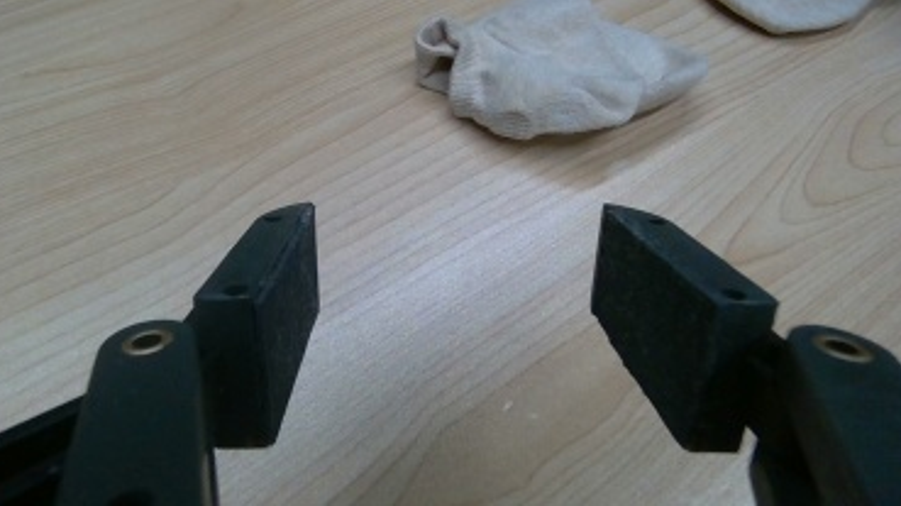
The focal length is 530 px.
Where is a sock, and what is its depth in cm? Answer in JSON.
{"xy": [543, 72], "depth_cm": 19.6}
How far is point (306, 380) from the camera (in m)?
0.15
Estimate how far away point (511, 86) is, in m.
0.19
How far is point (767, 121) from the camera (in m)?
0.21
